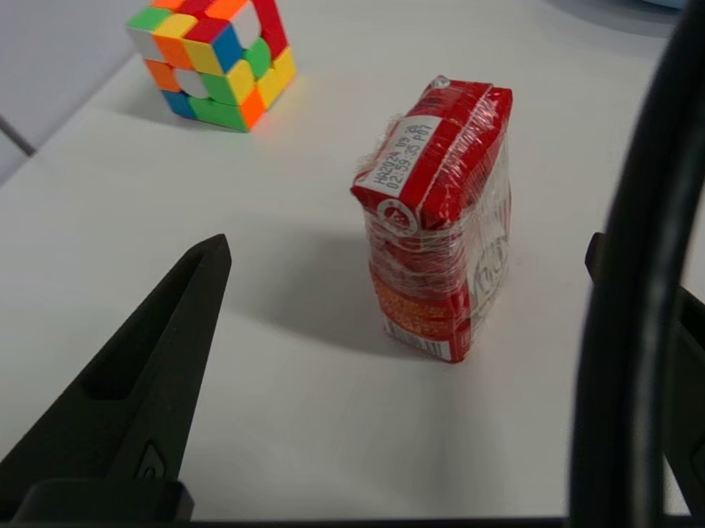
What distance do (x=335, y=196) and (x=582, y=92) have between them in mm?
141

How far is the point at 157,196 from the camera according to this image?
0.846ft

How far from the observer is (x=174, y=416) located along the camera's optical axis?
0.086 m

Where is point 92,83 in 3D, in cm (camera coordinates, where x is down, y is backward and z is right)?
(-12.0, -32.4, -17.3)

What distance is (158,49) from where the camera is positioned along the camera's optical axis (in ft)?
0.810

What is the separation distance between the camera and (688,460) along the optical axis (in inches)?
3.12

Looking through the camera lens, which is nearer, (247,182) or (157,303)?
(157,303)

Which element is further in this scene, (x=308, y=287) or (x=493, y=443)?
(x=308, y=287)

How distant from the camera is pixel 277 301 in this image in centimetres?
20.7

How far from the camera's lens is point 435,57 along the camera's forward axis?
0.279m

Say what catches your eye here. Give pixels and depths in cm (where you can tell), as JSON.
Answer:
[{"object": "milk", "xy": [441, 223], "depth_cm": 11.4}, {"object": "black cable", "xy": [636, 278]}]

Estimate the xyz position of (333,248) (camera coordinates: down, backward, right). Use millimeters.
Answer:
(-7, -217, -8)

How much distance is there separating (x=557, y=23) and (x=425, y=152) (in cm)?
22.3

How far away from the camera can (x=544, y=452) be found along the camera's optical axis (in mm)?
155

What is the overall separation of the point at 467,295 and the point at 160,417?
0.096m

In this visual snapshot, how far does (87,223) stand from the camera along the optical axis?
0.840ft

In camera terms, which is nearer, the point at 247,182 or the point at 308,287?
the point at 308,287

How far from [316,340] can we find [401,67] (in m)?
0.176
